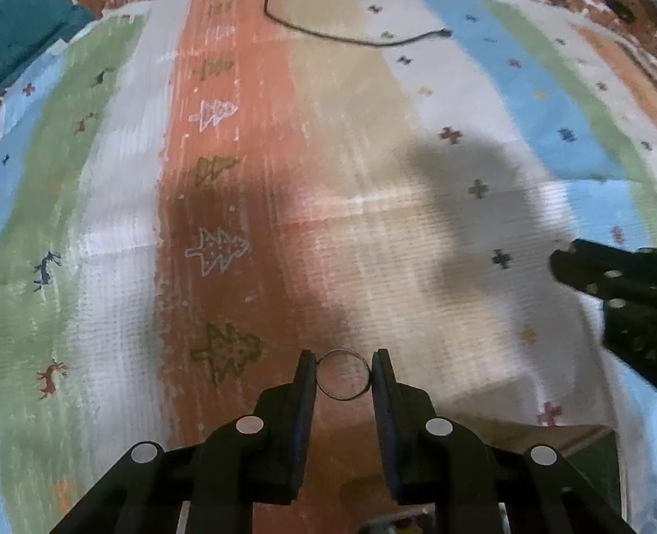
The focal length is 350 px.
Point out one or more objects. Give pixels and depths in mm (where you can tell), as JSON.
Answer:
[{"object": "thin round metal ring", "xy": [343, 382]}, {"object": "striped cloth", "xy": [236, 160], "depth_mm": 240}]

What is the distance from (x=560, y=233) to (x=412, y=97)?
6.71 inches

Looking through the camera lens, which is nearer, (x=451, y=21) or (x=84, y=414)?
(x=84, y=414)

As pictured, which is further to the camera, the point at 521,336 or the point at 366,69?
the point at 366,69

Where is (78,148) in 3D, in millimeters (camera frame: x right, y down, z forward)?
(-231, -110, 244)

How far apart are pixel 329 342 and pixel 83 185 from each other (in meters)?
0.232

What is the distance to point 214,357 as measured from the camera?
184mm

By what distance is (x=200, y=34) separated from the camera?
1.012 feet

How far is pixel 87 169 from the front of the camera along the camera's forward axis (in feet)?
0.764

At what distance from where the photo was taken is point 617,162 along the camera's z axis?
265 millimetres

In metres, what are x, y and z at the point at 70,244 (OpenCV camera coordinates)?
(-0.192, -0.019, 0.205)

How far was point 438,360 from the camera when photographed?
193 mm

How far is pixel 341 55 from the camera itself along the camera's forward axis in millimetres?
297

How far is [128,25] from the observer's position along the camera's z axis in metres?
0.327

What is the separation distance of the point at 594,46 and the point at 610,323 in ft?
2.141

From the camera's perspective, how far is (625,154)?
0.904ft

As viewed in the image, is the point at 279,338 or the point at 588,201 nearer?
the point at 279,338

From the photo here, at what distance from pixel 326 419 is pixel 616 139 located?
16.90 inches
